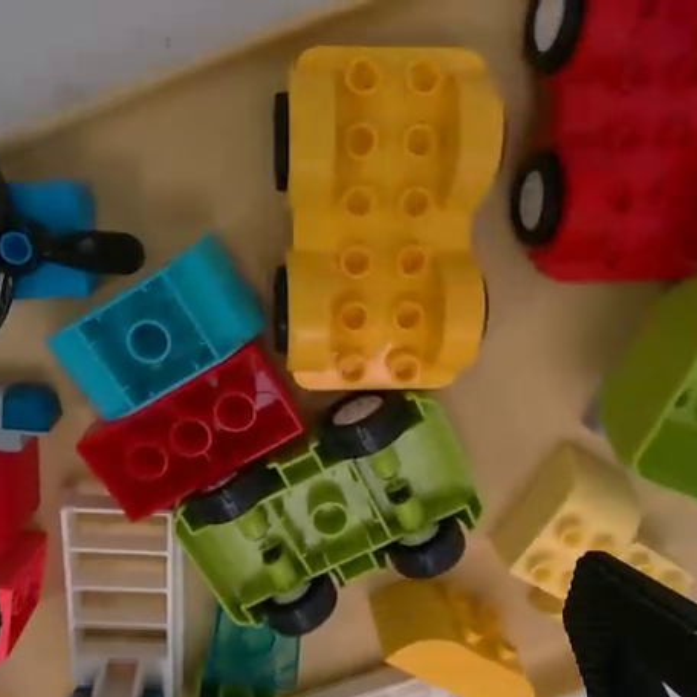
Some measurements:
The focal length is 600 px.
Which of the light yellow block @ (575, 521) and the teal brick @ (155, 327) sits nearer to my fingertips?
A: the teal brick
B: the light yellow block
A
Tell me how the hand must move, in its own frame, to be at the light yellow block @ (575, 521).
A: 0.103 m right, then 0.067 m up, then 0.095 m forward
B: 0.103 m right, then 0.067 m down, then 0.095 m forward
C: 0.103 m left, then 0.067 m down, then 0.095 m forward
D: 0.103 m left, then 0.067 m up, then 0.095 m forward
B
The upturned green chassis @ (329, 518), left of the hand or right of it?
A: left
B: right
B
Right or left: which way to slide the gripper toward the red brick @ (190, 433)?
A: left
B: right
A
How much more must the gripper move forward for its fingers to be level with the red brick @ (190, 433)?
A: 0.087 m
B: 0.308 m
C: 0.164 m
A
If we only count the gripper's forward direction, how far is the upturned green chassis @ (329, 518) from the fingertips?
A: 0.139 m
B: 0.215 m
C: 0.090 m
C
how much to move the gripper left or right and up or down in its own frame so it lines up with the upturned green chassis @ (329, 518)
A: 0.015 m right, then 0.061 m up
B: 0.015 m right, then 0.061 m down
B
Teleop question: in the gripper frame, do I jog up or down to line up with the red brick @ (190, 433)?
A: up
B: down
B
